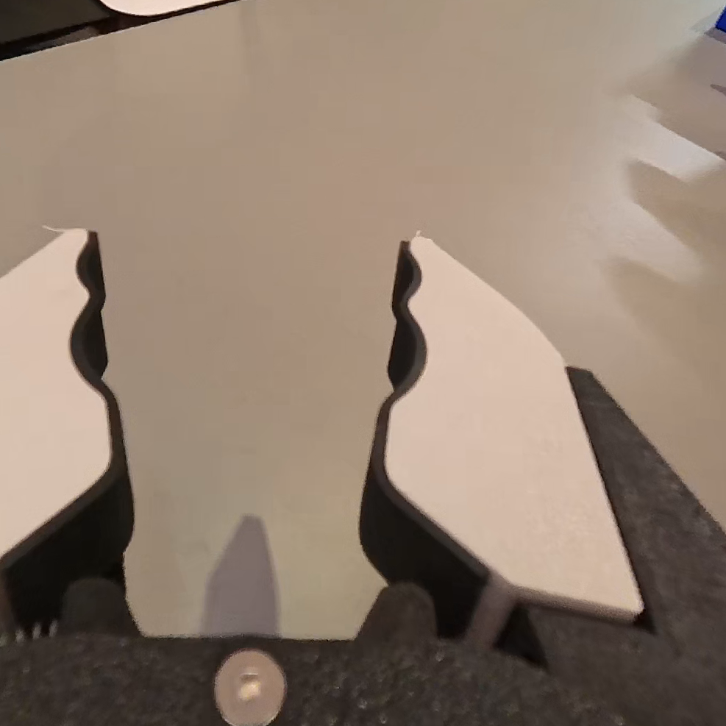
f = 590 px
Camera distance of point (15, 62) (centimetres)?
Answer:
~31.1 cm
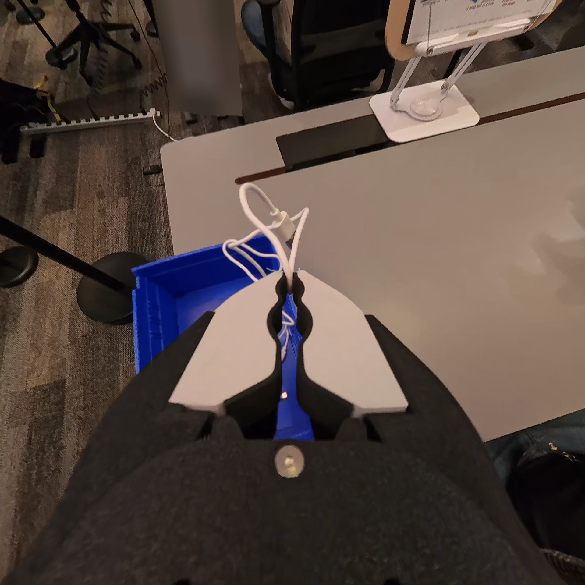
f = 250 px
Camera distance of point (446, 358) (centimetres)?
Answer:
~40.0 cm
